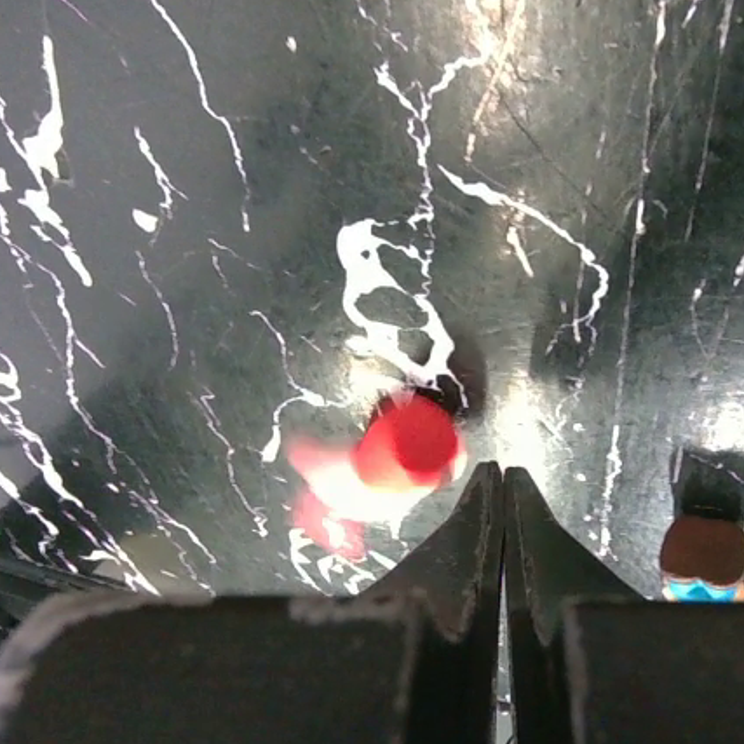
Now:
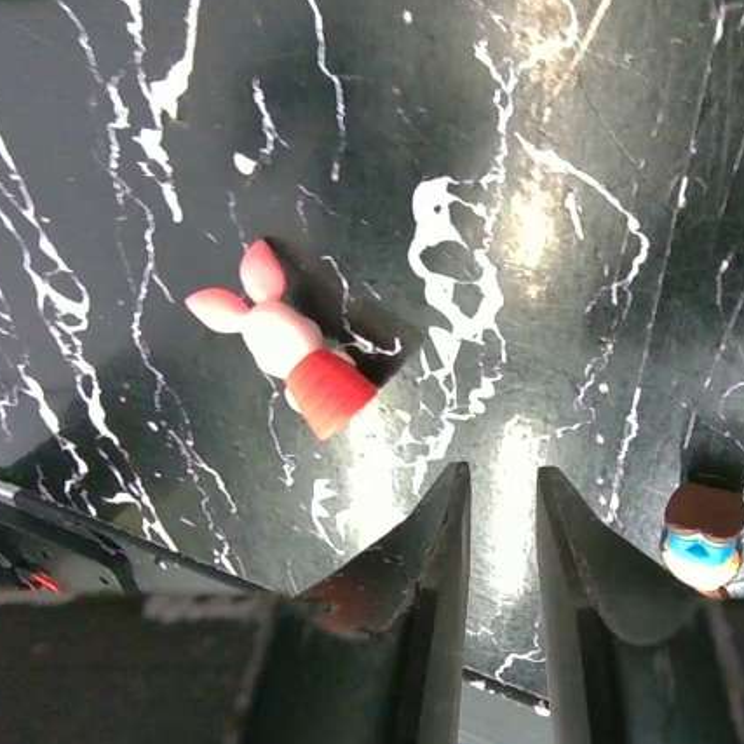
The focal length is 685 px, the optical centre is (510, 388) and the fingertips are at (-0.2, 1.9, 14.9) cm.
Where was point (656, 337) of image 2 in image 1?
[628, 372]
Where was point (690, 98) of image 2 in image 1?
[636, 111]
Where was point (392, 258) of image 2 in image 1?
[326, 309]
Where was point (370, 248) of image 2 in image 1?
[300, 300]
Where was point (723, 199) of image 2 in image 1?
[688, 221]
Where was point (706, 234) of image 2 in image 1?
[672, 261]
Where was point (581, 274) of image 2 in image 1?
[536, 312]
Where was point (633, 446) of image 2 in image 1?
[618, 483]
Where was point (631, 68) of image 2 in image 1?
[561, 82]
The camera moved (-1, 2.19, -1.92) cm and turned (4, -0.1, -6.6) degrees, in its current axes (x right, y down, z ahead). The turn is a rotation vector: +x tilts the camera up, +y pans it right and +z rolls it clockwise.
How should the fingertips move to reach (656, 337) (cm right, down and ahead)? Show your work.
In image 1: (628, 372)
Lens distortion: small
With the camera's turn undone = (628, 372) rotated by (-4, 0.1, 6.6) degrees = (628, 434)
Parallax in y = 434 - 337 = 97 px
Pixels from centre = 434 - 388 = 46 px
Depth = (focal length · move down - pixels from centre · move ahead) / parallax = (685 · 2.19 - 46 · (-1.92)) / 97 = (1500.15 - (-88.32)) / 97 = 1588.47 / 97 = 16.4 cm
Right of the camera = (x - centre x) · depth / focal length = (656 - 510) · 16.4 / 685 = 3.5 cm
Down from the camera = (y - centre y) · depth / focal length = (337 - 388) · 16.4 / 685 = -1.2 cm
From the fingertips = (right, down, depth) - fingertips = (3.5, -1.2, 16.4) - (-0.2, 1.9, 14.9) = (3.7, -3.1, 1.5) cm
Between the fingers? no
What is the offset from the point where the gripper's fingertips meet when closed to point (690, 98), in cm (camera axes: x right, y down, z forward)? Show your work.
In image 1: (636, 111)
Lens distortion: small
With the camera's turn undone = (636, 111) rotated by (-4, 0.1, 6.6) degrees = (662, 181)
Parallax in y = 181 - 98 = 83 px
Pixels from centre = 181 - 388 = -207 px
Depth = (focal length · move down - pixels from centre · move ahead) / parallax = (685 · 2.19 - (-207) · (-1.92)) / 83 = (1500.15 - 397.44) / 83 = 1102.71 / 83 = 13.3 cm
Right of the camera = (x - centre x) · depth / focal length = (690 - 510) · 13.3 / 685 = 3.5 cm
Down from the camera = (y - centre y) · depth / focal length = (98 - 388) · 13.3 / 685 = -5.6 cm
From the fingertips = (right, down, depth) - fingertips = (3.5, -5.6, 13.3) - (-0.2, 1.9, 14.9) = (3.7, -7.5, -1.6) cm
Between the fingers? no
